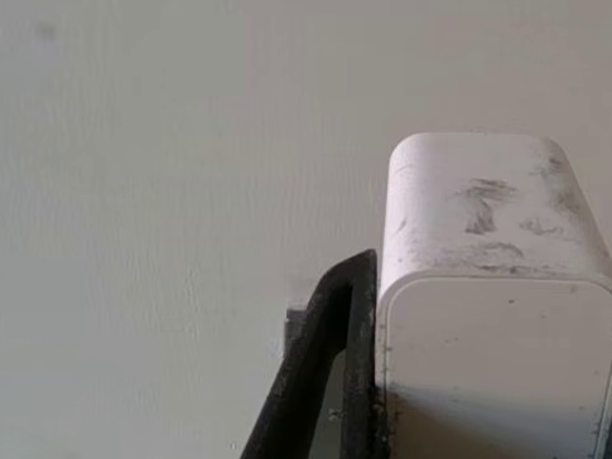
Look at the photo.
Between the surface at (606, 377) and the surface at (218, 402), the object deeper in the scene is the surface at (218, 402).
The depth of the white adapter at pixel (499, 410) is 95 mm.
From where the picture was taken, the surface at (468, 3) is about 257 mm away.
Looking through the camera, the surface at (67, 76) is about 267 mm away.
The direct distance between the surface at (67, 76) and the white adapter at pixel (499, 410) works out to 208 mm.
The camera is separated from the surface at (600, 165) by 276 mm.
